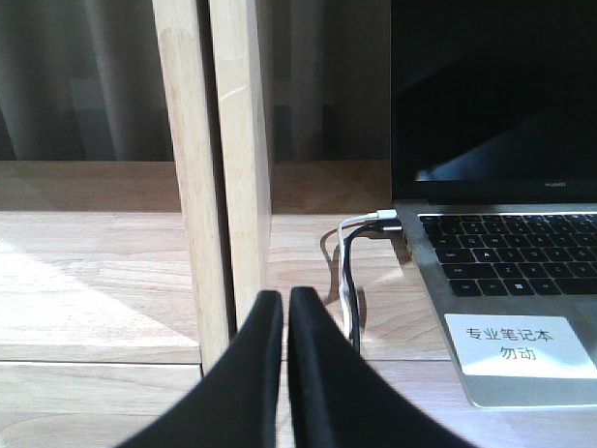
**Between the surface at x=337, y=265 and the surface at x=463, y=82, how far is it?
A: 9.9 cm
B: 20.9 cm**
B: 20.9 cm

**Checking: how far is the surface at x=55, y=69 from my camera right now?
A: 59.9 cm
B: 15.1 cm
C: 30.1 cm**
A: 59.9 cm

**Measure the straight-line distance from the surface at x=339, y=200 to the surface at x=55, y=69.
A: 40.9 cm
B: 19.7 cm**
A: 40.9 cm

**Need depth of the surface at x=159, y=250 from the camera.
A: 87.6 cm
B: 40.8 cm
C: 188.4 cm
D: 19.0 cm**
B: 40.8 cm

**What's the z-distance of the surface at x=337, y=265 from the camera?
A: 20.8 cm
B: 74.6 cm
C: 39.3 cm
D: 10.9 cm**
C: 39.3 cm

**Check which of the surface at x=463, y=82 and the surface at x=189, y=37 is farther from the camera.
A: the surface at x=189, y=37
B: the surface at x=463, y=82**
B: the surface at x=463, y=82

